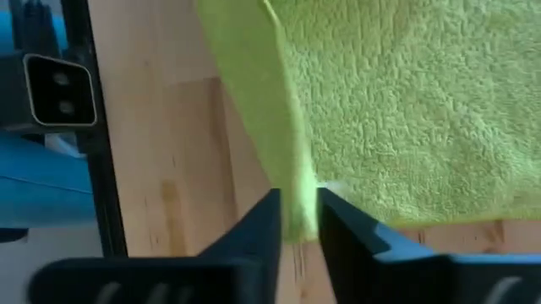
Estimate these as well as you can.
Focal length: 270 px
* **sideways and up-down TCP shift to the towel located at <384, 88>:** 6.1 cm right, then 3.3 cm up.
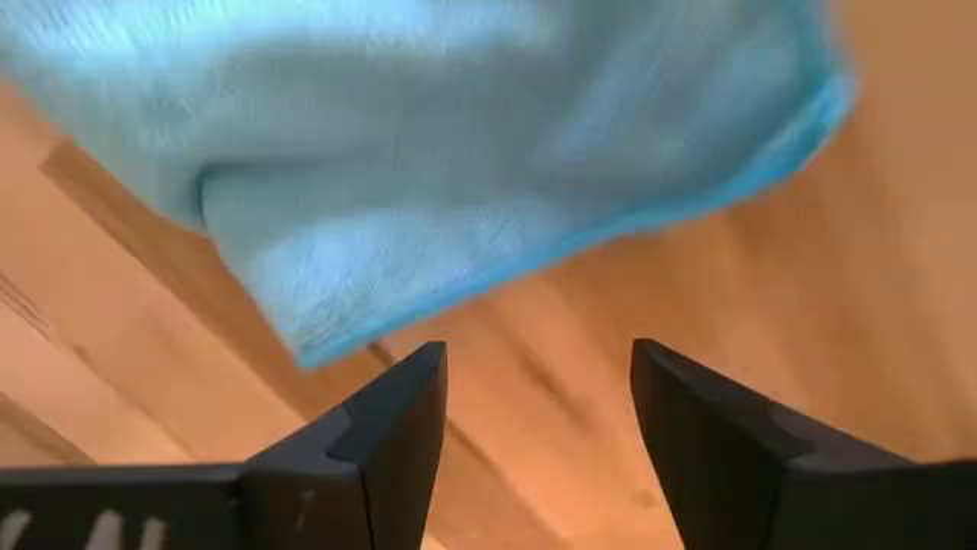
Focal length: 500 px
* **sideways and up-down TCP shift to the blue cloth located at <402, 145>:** 3.4 cm left, then 4.3 cm up.
